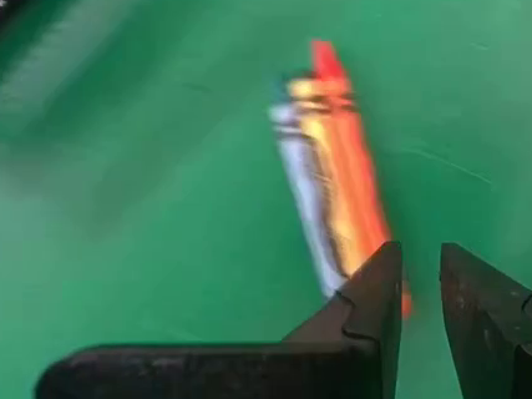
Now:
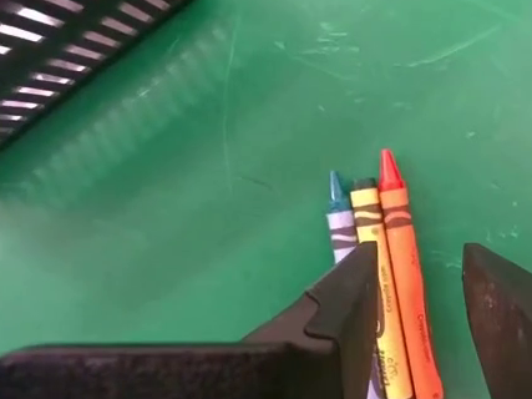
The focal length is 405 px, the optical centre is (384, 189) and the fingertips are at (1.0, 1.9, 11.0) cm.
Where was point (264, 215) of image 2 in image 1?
[214, 117]
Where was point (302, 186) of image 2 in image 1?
[246, 85]
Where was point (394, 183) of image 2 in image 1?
[334, 73]
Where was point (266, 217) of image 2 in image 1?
[216, 119]
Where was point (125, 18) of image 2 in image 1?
out of view
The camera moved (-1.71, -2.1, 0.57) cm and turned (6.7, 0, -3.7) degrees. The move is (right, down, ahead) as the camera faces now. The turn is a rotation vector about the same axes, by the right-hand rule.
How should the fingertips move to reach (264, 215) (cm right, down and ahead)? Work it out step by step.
Same point in image 1: (214, 117)
Lens distortion: small
With the camera's turn undone = (214, 117) rotated by (-6.7, 0, 3.7) degrees = (220, 154)
Disparity in y = 154 - 215 = -61 px
Pixels from centre = 154 - 189 = -35 px
Depth = (focal length * move down - pixels from centre * move ahead) / disparity = (405 * (-2.1) - (-35) * 0.57) / (-61) = (-850.5 - (-19.95)) / (-61) = -830.55 / (-61) = 13.6 cm
Right of the camera = (x - centre x) * depth / focal length = (264 - 384) * 13.6 / 405 = -4.0 cm
Down from the camera = (y - centre y) * depth / focal length = (215 - 189) * 13.6 / 405 = 0.9 cm
Offset = (right, down, depth) - fingertips = (-4.0, 0.9, 13.6) - (1.0, 1.9, 11.0) = (-5.0, -1.0, 2.6) cm
Between the fingers? no
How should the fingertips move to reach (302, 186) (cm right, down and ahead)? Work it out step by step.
Same point in image 1: (246, 85)
Lens distortion: small
With the camera's turn undone = (246, 85) rotated by (-6.7, 0, 3.7) degrees = (255, 126)
Disparity in y = 126 - 186 = -60 px
Pixels from centre = 126 - 189 = -63 px
Depth = (focal length * move down - pixels from centre * move ahead) / disparity = (405 * (-2.1) - (-63) * 0.57) / (-60) = (-850.5 - (-35.91)) / (-60) = -814.59 / (-60) = 13.6 cm
Right of the camera = (x - centre x) * depth / focal length = (302 - 384) * 13.6 / 405 = -2.8 cm
Down from the camera = (y - centre y) * depth / focal length = (186 - 189) * 13.6 / 405 = -0.1 cm
Offset = (right, down, depth) - fingertips = (-2.8, -0.1, 13.6) - (1.0, 1.9, 11.0) = (-3.8, -2.0, 2.6) cm
Between the fingers? no
